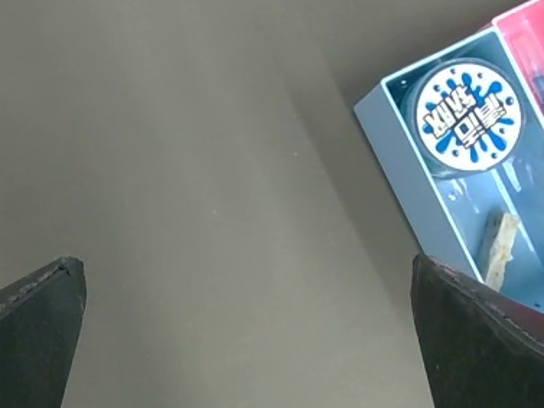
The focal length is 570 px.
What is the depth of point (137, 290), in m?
0.355
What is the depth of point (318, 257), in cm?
36.7
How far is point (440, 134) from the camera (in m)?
0.303
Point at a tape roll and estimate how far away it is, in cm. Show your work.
Position in the image: (468, 116)
Opposite edges: (439, 68), (496, 164)
Span in pixels = √((496 - 439)² + (164 - 68)²) = 112 px
Real span ≈ 6.0 cm
Distance from the camera = focal length × real span / span in pixels = 570 × 6.0 / 112 = 30.5 cm
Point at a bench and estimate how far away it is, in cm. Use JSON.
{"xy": [133, 68], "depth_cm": 36.4}
